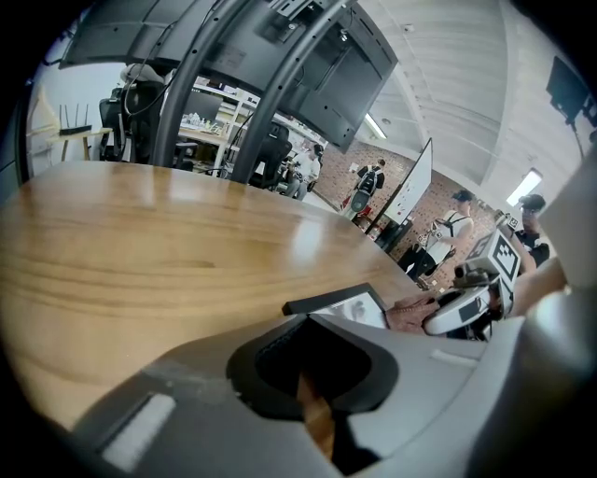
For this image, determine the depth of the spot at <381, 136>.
2749 mm
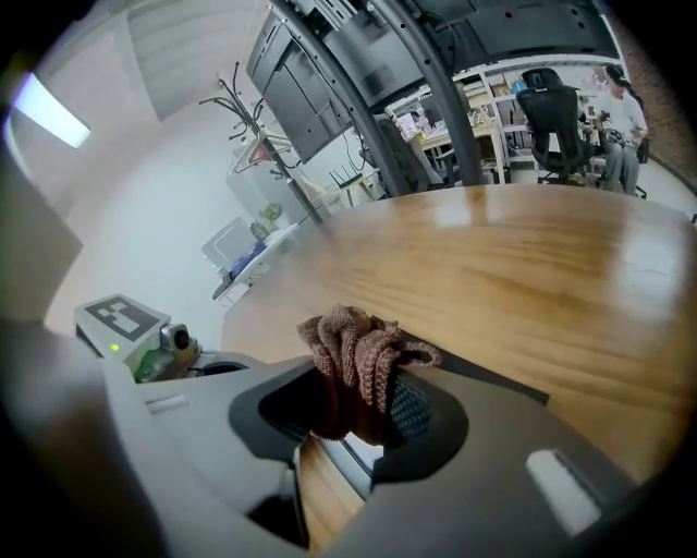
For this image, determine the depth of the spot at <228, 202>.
1436 mm
